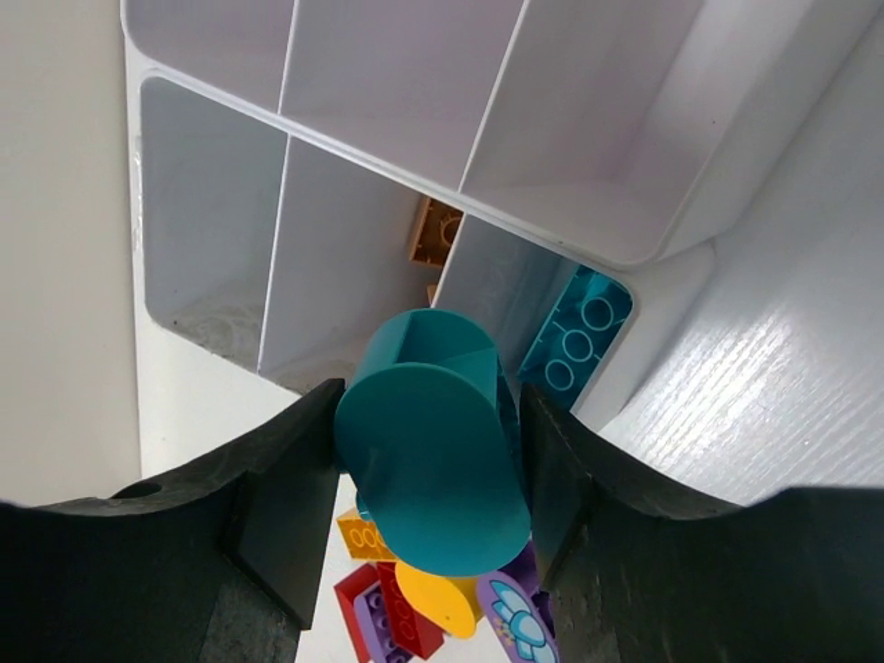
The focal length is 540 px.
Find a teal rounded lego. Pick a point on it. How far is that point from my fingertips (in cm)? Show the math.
Where the fingertips would meet: pixel (432, 397), depth ≈ 14.9 cm
Teal rounded lego: pixel (424, 417), depth ≈ 12.0 cm
Forward = object depth - fingertip depth = 12.0 - 14.9 = -2.9 cm
Right of the fingertips ≈ -0.1 cm
Down from the fingertips ≈ 0.1 cm
Straight-line distance = sqrt(forward^2 + right^2 + down^2) = sqrt((-2.9)^2 + (-0.1)^2 + 0.1^2) = 2.9 cm
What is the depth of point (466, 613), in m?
0.292
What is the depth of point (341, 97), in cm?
15.7
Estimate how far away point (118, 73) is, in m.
0.475
